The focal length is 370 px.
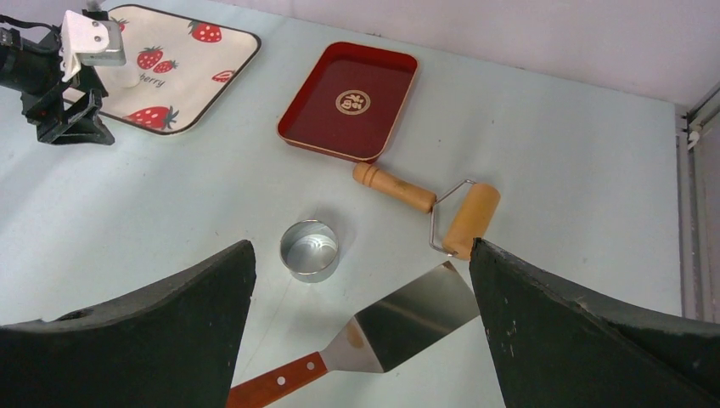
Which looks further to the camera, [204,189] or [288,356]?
[204,189]

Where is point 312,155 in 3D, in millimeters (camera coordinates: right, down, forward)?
(-73, -74, 536)

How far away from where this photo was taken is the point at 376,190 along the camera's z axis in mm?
499

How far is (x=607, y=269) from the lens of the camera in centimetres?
43.0

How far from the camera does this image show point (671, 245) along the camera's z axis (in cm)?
44.2

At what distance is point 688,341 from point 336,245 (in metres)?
0.401

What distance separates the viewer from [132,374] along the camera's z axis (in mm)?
73

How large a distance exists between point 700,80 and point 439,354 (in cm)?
56.8

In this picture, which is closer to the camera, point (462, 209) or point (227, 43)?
point (462, 209)

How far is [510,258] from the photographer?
0.391 feet

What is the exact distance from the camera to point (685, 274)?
0.433 m

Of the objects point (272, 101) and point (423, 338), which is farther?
point (272, 101)

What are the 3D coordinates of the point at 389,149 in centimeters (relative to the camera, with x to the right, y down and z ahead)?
(3.9, -8.3, 53.7)

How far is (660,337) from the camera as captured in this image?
5.9cm

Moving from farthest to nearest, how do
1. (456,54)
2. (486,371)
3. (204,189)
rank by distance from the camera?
1. (456,54)
2. (204,189)
3. (486,371)

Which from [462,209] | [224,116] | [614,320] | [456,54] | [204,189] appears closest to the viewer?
[614,320]

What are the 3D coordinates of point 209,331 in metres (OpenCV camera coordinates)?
(-0.045, 0.037, 0.107)

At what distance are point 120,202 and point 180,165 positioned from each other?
0.093m

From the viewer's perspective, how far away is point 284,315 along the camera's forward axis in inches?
16.47

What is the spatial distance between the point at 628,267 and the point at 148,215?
2.019 feet

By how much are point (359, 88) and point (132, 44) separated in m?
0.457

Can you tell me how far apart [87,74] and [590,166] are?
2.253ft

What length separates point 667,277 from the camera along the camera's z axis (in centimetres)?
42.2
